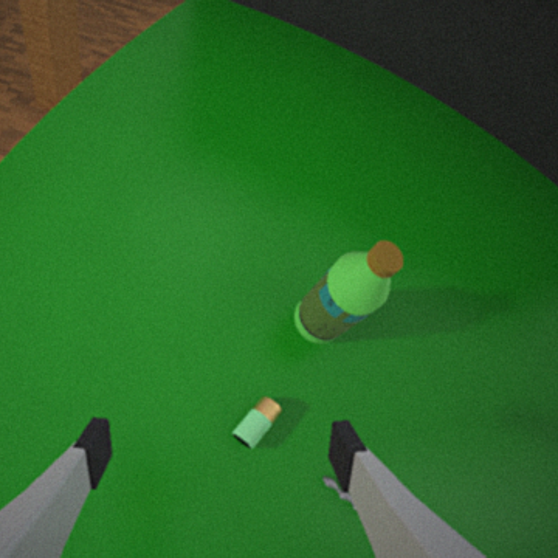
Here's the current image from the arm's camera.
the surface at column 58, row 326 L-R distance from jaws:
Left: 18 cm
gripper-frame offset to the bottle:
Right: 11 cm, up: 3 cm, forward: 20 cm
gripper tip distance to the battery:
24 cm
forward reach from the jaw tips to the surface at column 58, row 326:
25 cm
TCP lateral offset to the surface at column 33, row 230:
Left: 23 cm
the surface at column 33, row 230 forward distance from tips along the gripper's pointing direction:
31 cm
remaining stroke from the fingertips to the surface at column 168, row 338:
27 cm
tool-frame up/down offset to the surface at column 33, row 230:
Up: 9 cm
